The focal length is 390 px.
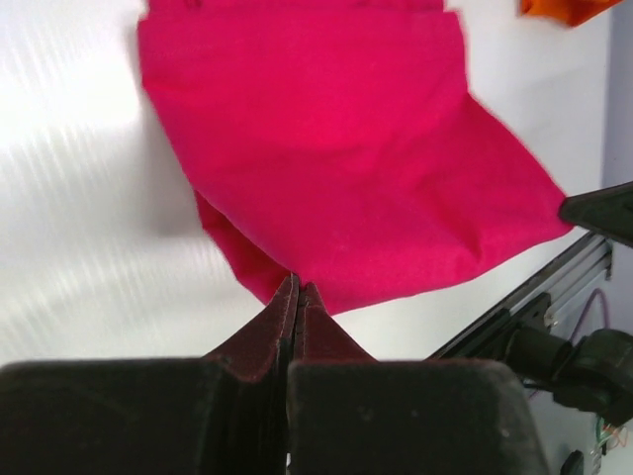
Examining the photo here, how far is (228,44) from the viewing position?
21.3cm

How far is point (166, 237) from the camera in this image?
223 millimetres

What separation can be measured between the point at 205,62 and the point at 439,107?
0.189m

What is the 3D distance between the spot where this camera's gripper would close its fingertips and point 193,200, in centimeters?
11.3

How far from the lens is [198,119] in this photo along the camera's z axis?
210mm

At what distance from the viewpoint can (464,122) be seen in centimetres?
30.8

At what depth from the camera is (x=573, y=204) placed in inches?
10.40

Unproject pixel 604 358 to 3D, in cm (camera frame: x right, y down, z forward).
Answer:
(29.0, 11.8, 38.9)

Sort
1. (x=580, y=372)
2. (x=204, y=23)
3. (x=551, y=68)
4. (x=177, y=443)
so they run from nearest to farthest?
(x=177, y=443) → (x=204, y=23) → (x=580, y=372) → (x=551, y=68)

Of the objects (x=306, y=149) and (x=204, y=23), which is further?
(x=306, y=149)

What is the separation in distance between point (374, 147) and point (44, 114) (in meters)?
0.193

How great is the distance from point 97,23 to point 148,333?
16.5 centimetres

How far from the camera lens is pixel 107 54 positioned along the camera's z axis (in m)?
0.189

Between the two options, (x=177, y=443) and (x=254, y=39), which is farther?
(x=254, y=39)

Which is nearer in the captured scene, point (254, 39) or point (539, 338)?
point (254, 39)

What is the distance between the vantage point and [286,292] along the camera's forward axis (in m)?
0.127

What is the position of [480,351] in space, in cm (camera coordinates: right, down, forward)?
(18.7, 12.7, 44.6)

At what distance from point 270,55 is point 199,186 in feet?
0.295

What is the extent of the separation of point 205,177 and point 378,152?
126 mm

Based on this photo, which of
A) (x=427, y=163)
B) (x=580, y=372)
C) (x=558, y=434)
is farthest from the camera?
(x=558, y=434)

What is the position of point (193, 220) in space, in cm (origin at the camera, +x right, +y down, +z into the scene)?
(-7.5, -1.3, 23.0)

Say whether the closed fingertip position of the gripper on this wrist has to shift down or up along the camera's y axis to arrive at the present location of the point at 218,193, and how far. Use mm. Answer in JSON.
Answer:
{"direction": "up", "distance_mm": 44}

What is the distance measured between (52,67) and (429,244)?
20.5cm

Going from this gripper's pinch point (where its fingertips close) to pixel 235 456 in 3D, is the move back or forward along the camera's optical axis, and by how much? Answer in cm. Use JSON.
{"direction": "back", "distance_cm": 10.2}

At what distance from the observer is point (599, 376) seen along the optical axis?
37.9 centimetres

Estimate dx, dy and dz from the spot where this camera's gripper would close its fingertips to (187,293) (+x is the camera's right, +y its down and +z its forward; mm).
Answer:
(-74, 12, 87)

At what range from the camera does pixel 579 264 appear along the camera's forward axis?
58.4 centimetres
